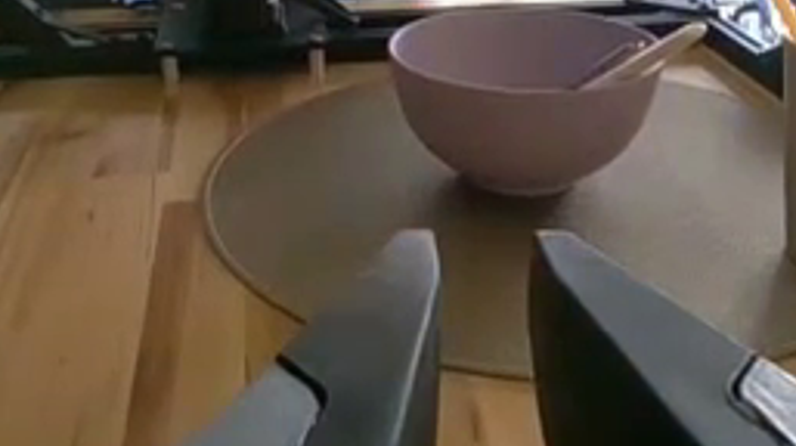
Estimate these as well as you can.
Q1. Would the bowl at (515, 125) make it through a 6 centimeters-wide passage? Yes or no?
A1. No.

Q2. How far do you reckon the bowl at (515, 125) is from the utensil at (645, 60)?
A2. 7.5 centimeters.

